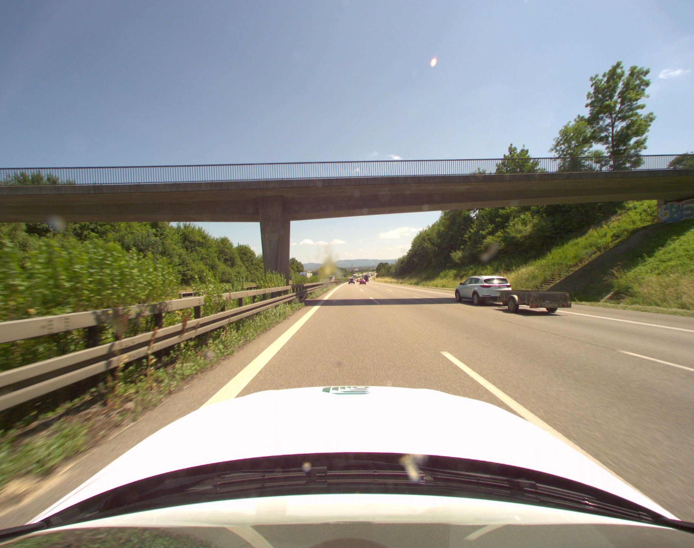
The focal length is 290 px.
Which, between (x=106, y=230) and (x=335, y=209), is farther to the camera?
(x=106, y=230)

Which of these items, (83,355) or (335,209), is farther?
(335,209)

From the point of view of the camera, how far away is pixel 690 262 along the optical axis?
16.1m

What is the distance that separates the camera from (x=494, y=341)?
6947 millimetres

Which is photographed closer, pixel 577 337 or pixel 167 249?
pixel 577 337

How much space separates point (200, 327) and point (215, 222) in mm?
15696

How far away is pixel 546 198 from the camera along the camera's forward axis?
20.3 metres

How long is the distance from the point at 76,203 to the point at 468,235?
53881 millimetres

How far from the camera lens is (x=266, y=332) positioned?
8.29 m

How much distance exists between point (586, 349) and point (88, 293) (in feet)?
28.6

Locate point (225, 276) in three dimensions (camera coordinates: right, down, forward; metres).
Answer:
(-25.94, 0.47, 61.18)

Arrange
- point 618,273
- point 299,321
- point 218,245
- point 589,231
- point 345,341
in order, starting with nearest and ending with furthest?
1. point 345,341
2. point 299,321
3. point 618,273
4. point 589,231
5. point 218,245

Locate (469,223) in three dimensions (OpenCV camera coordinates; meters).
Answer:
(24.34, -9.86, 58.25)

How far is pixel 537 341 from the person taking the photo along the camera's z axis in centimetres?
695

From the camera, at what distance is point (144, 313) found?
4.36 metres

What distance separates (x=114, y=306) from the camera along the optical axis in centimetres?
403

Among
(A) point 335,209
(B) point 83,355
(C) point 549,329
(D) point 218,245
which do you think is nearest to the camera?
(B) point 83,355

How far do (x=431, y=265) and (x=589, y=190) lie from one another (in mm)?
56245

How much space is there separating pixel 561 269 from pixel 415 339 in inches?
970

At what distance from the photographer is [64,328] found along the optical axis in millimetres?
3108

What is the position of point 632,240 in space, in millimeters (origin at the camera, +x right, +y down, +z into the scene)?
(22595, -2620, 23460)

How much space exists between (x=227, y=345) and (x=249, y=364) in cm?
105

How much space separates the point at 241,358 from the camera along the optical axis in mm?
5655
